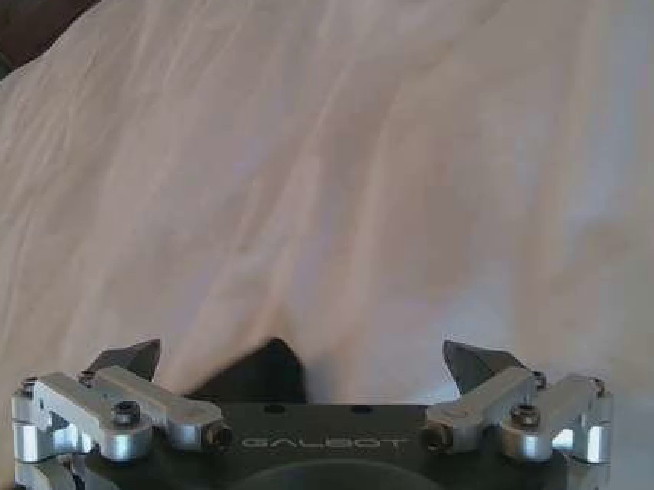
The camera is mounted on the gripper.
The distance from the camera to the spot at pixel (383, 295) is 0.279 metres.
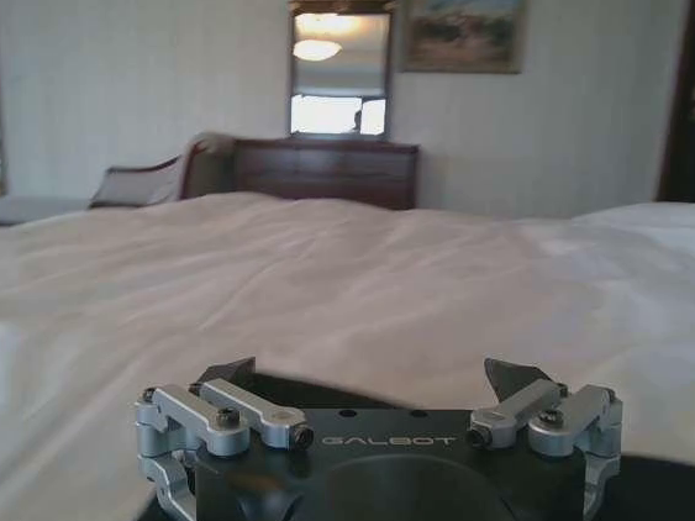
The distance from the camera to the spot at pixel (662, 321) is 0.439 metres.
